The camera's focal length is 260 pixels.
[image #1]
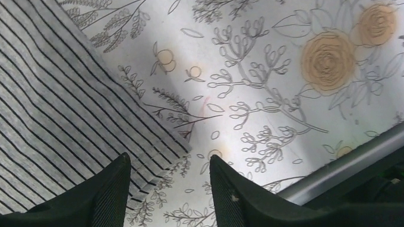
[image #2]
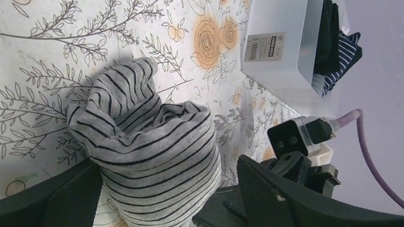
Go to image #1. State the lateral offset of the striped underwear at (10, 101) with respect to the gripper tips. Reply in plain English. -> Close to 9.3 cm to the left.
